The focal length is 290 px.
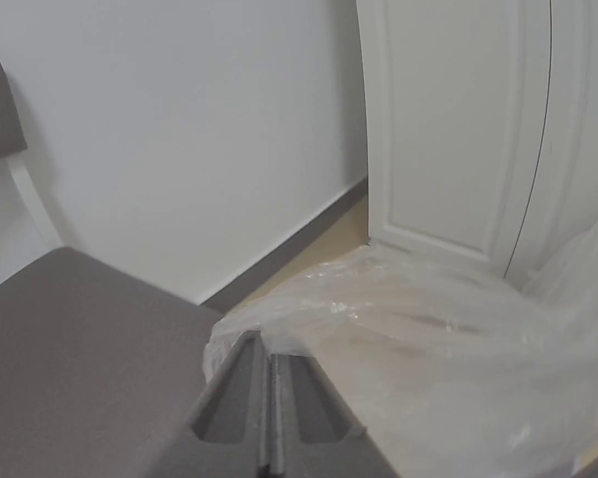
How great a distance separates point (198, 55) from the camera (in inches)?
18.73

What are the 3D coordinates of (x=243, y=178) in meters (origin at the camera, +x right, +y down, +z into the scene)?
(-0.138, -0.150, 0.689)

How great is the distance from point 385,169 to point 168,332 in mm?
639

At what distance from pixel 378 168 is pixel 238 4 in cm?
53.2

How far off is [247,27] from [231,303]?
726 millimetres

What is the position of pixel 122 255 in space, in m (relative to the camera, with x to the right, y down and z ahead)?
(-0.354, 0.044, 0.514)

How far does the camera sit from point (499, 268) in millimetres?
635

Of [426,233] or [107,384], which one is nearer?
[107,384]

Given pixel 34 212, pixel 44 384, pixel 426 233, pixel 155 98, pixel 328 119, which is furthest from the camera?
pixel 328 119

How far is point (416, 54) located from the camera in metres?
0.489

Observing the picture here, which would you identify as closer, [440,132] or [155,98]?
[155,98]

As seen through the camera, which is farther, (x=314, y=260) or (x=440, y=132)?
(x=314, y=260)

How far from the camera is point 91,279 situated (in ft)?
0.937

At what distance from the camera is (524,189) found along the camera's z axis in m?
0.504

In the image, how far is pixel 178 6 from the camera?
1.304ft

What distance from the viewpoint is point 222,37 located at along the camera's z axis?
1.631 ft

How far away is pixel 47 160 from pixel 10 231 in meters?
0.135

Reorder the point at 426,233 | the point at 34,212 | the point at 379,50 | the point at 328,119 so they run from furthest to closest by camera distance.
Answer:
1. the point at 328,119
2. the point at 426,233
3. the point at 379,50
4. the point at 34,212

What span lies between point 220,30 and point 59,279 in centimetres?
56.2

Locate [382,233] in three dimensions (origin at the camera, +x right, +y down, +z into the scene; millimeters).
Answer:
(244, -13, 829)

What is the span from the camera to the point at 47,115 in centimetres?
31.8

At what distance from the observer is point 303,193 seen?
35.36 inches

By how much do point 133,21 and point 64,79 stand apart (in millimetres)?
164
